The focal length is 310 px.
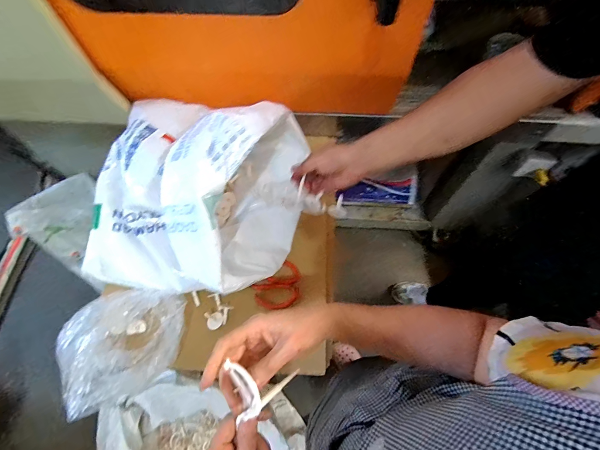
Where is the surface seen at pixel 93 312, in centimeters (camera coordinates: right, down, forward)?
(-35.8, 15.2, 53.1)

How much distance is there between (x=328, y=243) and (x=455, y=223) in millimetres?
589

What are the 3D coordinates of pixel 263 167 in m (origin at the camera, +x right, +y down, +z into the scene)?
(-0.089, -0.141, 0.746)

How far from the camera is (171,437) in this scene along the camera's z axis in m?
1.129

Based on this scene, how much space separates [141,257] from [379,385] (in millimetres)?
496

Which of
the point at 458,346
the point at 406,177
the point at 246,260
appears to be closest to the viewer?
the point at 458,346

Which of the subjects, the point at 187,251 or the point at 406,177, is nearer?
the point at 187,251

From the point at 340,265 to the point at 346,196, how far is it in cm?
42.7

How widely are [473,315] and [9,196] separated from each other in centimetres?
269.3

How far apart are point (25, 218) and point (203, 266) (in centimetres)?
93.8

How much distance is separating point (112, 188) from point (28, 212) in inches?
27.80

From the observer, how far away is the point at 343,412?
0.442 metres

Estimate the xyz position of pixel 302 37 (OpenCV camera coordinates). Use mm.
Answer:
(5, -364, 596)

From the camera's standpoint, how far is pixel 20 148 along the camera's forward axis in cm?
110.0

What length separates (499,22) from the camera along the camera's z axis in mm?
772

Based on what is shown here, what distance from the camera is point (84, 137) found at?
1167 mm

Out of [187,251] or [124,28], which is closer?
[187,251]

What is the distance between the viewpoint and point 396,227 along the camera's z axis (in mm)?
1412

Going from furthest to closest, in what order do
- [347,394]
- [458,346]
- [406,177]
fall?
1. [406,177]
2. [347,394]
3. [458,346]

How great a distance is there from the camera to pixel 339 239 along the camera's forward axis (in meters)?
1.567

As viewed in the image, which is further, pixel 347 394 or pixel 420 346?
pixel 347 394

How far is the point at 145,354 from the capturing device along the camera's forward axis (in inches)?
20.84

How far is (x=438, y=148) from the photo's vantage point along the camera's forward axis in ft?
1.578
